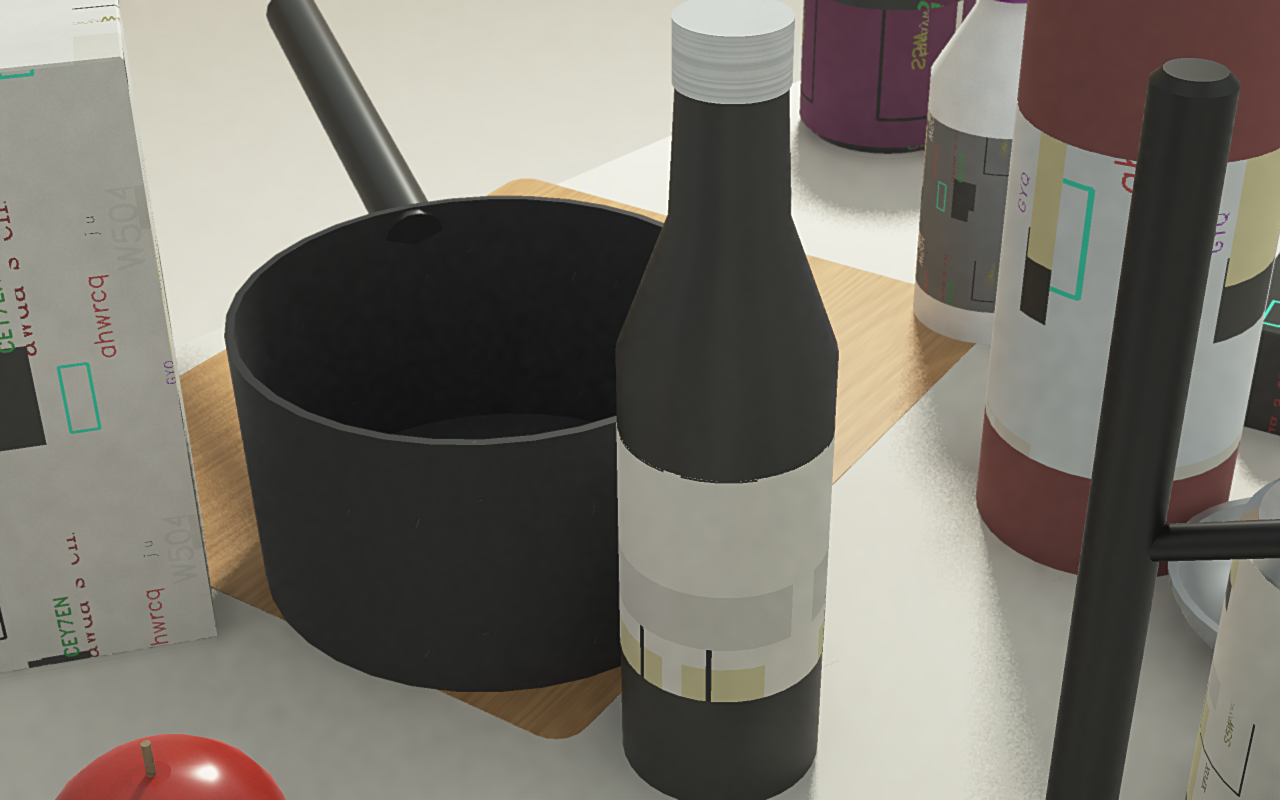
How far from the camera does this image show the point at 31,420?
1.815 feet

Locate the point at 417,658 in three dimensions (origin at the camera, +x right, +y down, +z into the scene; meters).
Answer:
(-0.070, 0.082, 0.582)

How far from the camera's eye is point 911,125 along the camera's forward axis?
36.57 inches

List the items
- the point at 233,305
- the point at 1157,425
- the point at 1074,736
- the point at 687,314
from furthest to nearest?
1. the point at 233,305
2. the point at 687,314
3. the point at 1074,736
4. the point at 1157,425

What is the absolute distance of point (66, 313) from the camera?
0.539 m

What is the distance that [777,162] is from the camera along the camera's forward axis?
456mm

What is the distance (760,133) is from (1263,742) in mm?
204

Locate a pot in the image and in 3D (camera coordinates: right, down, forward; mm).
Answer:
(436, 362), at (-78, -14, 705)

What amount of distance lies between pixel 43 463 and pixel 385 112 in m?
2.080

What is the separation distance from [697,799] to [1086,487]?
0.580 ft

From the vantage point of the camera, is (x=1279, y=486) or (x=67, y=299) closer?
(x=1279, y=486)

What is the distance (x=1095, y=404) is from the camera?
23.69 inches

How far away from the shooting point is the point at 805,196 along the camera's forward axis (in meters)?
0.900

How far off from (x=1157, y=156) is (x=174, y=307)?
6.246 ft

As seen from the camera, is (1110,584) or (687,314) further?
(687,314)

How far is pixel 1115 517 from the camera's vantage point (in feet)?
1.117

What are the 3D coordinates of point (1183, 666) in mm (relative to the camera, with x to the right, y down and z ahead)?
(175, 86, 595)

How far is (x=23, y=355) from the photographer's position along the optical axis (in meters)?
0.542
